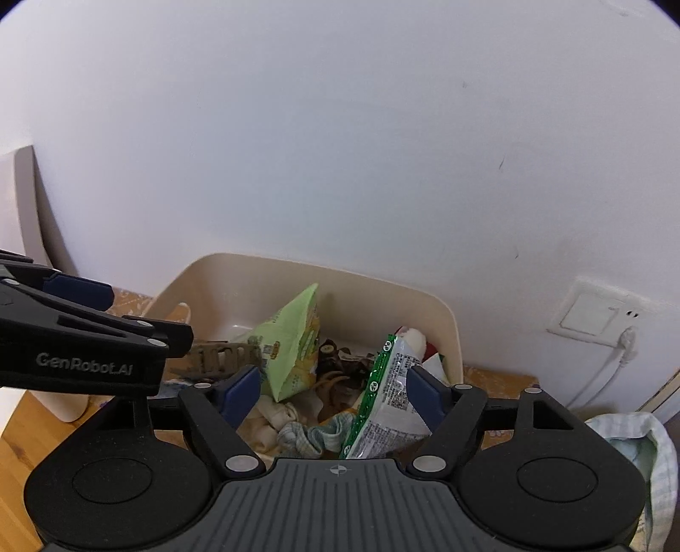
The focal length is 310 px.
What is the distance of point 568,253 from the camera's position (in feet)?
0.847

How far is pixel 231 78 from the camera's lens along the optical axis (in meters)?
0.229

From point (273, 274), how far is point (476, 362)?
0.279 metres

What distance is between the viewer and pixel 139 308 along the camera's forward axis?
0.418 m

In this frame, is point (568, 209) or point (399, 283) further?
point (399, 283)

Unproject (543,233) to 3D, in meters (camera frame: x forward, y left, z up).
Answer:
(0.253, -0.204, 0.058)

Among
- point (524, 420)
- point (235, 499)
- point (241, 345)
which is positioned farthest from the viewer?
point (241, 345)

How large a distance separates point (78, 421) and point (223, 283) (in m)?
0.266

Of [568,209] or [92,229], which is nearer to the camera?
[568,209]

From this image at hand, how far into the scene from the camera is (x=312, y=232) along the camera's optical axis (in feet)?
1.030

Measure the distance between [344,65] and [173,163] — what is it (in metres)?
0.208

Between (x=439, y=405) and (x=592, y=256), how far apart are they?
303 mm

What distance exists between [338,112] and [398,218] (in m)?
0.112

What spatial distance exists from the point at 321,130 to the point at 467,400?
0.806 ft

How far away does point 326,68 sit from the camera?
214mm

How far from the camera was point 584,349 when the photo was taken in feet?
1.062

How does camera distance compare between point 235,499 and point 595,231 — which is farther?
point 595,231

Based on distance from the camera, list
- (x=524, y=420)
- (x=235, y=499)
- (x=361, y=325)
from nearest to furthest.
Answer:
(x=235, y=499)
(x=524, y=420)
(x=361, y=325)

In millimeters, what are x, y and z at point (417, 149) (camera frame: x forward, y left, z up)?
(242, -71, 122)

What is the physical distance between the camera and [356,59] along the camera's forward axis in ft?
0.672

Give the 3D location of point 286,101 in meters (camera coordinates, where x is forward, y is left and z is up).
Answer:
(0.238, 0.042, 0.168)

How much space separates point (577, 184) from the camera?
21.3 cm

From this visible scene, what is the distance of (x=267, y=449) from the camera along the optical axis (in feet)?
0.884
